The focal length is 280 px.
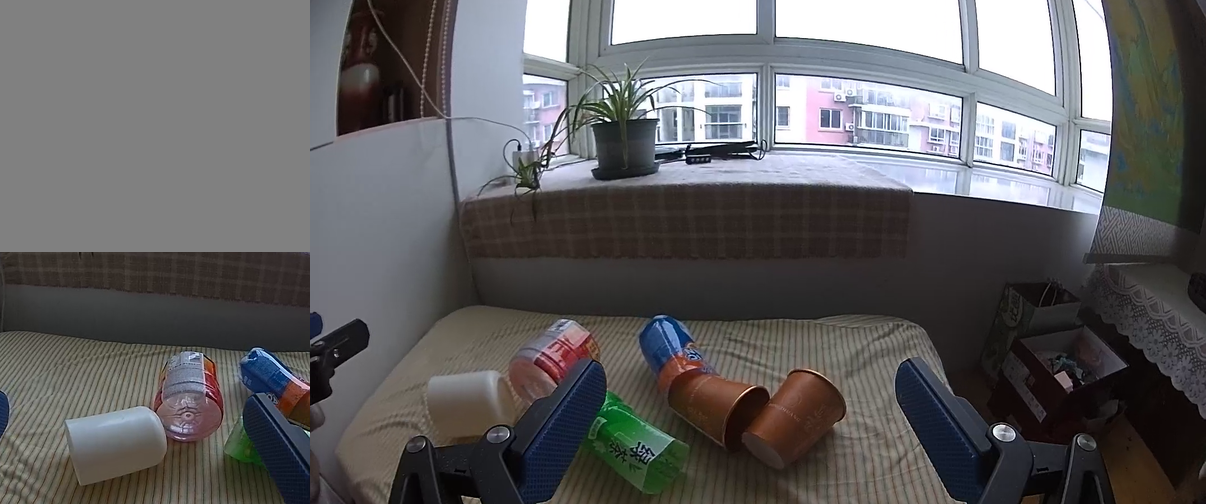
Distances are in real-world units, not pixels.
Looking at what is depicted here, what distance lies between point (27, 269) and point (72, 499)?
19.35 inches

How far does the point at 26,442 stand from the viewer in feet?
1.063

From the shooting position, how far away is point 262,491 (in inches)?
11.91

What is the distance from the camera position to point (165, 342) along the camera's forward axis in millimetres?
641

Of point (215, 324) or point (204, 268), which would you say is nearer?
point (204, 268)

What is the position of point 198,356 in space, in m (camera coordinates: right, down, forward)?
(0.058, -0.028, 0.378)

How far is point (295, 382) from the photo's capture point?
0.368 meters

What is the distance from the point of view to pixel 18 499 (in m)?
0.264

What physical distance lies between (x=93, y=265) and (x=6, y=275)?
21.1cm

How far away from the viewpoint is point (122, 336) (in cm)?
63.3

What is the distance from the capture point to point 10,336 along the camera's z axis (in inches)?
19.99

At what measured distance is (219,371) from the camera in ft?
1.592

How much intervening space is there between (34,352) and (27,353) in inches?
0.55

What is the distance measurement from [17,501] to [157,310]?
466 mm

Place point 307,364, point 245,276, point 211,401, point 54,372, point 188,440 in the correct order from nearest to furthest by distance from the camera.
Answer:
point 211,401 < point 188,440 < point 54,372 < point 307,364 < point 245,276

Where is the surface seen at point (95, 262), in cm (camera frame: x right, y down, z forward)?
(-12.1, -23.5, 53.6)

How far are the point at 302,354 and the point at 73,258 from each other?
517 millimetres

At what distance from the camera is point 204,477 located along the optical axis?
0.318 m

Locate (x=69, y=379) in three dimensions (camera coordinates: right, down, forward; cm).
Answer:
(-13.3, 0.5, 43.3)

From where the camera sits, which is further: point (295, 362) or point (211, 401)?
point (295, 362)

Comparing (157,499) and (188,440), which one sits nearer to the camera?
(157,499)

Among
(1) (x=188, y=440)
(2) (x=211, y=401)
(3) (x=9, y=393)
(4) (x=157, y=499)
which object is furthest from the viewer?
(3) (x=9, y=393)

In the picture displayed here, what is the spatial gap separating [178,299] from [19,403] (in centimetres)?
38.4
